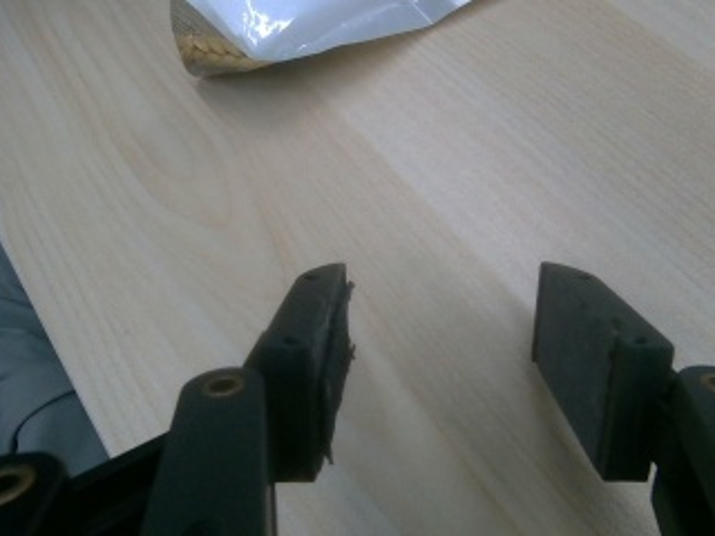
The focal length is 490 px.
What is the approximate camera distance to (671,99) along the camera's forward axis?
0.412ft

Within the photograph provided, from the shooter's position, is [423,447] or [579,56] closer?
[423,447]

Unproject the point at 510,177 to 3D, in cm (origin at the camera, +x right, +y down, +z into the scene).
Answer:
(4.2, -2.5, 13.0)

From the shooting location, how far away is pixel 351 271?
0.438ft

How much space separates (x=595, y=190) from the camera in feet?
0.404

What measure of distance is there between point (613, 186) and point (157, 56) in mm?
158

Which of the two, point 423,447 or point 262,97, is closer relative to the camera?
point 423,447

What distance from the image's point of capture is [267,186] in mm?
149

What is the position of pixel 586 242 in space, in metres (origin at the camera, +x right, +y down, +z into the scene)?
(0.059, -0.007, 0.120)

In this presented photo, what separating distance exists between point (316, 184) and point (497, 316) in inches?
2.55

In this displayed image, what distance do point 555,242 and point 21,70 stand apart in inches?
7.94

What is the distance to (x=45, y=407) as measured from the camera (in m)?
0.180

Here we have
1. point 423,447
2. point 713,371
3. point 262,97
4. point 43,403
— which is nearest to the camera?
point 713,371

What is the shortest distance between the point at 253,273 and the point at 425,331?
2.05 inches

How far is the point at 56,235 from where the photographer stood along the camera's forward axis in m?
0.163

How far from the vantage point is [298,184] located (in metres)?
0.146

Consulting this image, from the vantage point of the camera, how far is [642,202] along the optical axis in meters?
0.119

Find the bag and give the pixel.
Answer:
(293, 23)
